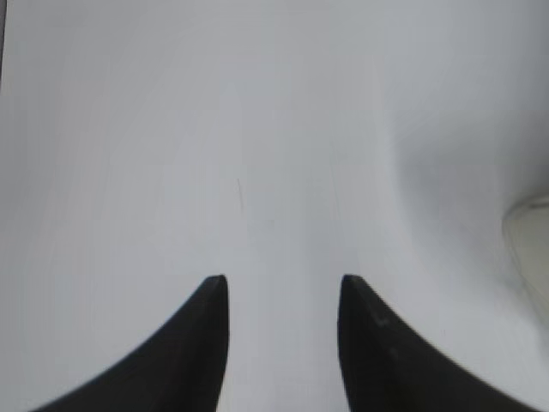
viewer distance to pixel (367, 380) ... 3.5 in
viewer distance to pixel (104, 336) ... 15.9 in
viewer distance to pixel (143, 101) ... 17.3 in
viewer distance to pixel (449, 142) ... 16.6 in
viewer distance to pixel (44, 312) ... 16.1 in
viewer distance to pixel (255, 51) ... 17.5 in
